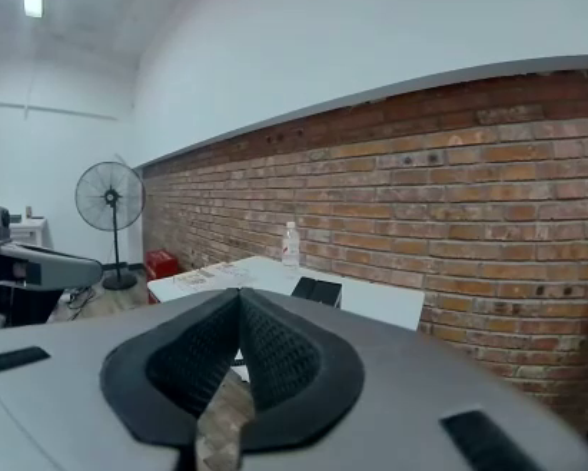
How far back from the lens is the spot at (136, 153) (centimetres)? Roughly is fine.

210cm

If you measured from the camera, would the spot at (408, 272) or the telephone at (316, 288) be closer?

the telephone at (316, 288)

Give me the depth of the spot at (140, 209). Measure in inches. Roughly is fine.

89in

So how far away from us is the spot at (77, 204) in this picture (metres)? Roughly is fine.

1.61m

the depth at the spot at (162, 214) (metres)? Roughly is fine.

2.01m

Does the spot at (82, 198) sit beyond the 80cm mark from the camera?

yes

